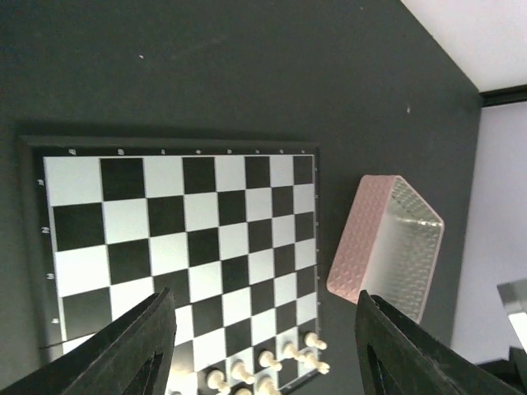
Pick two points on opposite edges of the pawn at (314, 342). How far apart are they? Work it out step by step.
True size ≈ 2.4 cm
Opposite edges: (306, 334), (322, 349)
Size in the image = √((322 − 306)² + (349 − 334)²) = 22 px
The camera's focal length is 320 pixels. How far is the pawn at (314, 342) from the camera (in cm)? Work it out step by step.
Distance = focal length × true size ÷ size in the image = 320 × 2.4 ÷ 22 = 34.9 cm
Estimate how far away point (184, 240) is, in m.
0.27
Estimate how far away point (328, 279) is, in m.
0.41
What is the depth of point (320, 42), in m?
0.39
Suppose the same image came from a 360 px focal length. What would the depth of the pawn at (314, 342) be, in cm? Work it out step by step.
Distance = focal length × true size ÷ size in the image = 360 × 2.4 ÷ 22 = 39.3 cm
